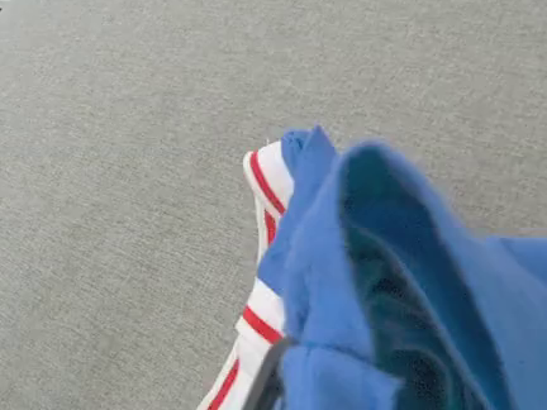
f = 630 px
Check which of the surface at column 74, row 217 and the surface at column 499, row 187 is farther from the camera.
The surface at column 74, row 217
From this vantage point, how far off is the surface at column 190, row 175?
322 mm
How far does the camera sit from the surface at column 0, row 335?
333 mm
